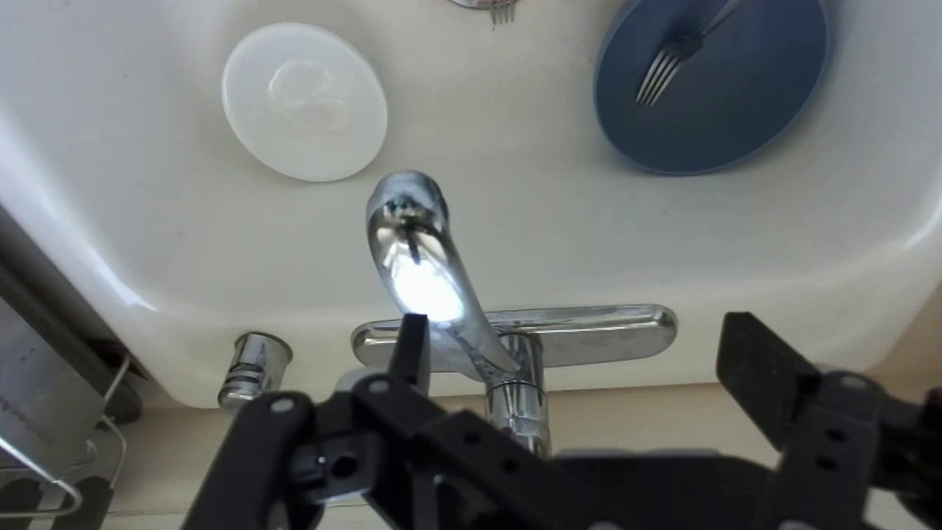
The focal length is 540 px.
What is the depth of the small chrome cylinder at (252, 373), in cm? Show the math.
True span ≈ 4.0 cm
Opposite edges: (229, 366), (280, 383)
Span in pixels = √((280 - 229)² + (383 - 366)²) = 54 px
Distance = focal length × true span / span in pixels = 540 × 4.0 / 54 = 40.0 cm
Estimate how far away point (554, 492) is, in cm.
7.6
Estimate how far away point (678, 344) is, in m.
0.43
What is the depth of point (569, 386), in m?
0.48
